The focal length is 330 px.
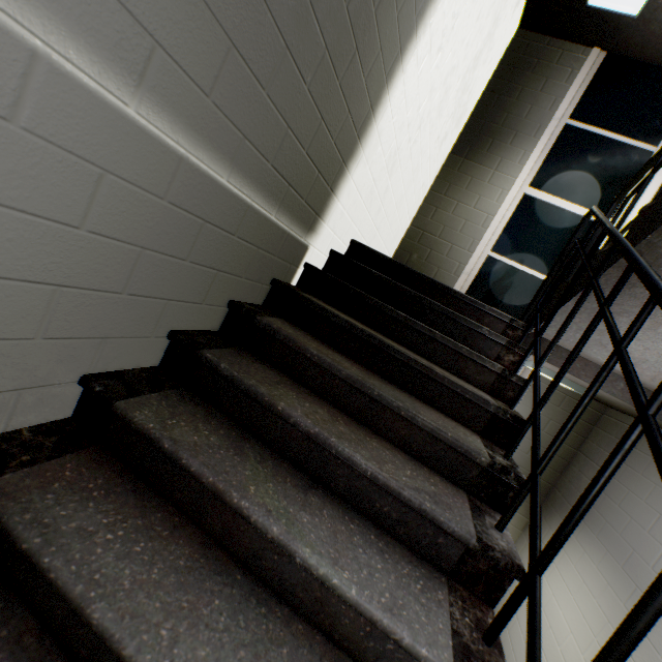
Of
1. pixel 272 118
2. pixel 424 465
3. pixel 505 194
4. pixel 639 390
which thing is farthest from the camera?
pixel 505 194

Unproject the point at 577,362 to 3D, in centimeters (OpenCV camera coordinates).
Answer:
(182, 23, 245)

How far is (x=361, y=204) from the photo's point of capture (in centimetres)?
252

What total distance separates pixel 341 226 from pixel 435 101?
58.6 inches

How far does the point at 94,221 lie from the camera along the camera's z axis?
0.90 metres

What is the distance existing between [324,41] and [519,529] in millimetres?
4969

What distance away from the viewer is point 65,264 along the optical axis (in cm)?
89

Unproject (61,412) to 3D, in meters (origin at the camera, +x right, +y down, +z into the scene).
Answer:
(-0.91, 0.27, 1.11)

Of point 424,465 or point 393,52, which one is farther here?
point 393,52

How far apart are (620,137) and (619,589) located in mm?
4568

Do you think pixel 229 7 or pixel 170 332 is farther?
pixel 170 332

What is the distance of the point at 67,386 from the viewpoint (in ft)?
3.56

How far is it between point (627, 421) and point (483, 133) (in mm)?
3608

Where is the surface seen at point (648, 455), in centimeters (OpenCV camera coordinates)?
(273, 107, 285)

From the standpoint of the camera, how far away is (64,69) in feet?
2.26

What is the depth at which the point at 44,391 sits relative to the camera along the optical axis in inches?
40.3

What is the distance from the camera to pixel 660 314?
1703 millimetres

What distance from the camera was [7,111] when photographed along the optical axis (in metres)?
0.65

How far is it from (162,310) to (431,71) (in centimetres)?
253

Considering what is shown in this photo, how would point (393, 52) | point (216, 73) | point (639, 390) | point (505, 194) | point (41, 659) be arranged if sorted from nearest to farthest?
point (41, 659)
point (639, 390)
point (216, 73)
point (393, 52)
point (505, 194)

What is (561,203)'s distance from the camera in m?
4.01

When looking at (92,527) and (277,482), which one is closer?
(92,527)

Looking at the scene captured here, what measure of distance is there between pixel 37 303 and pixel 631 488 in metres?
4.12
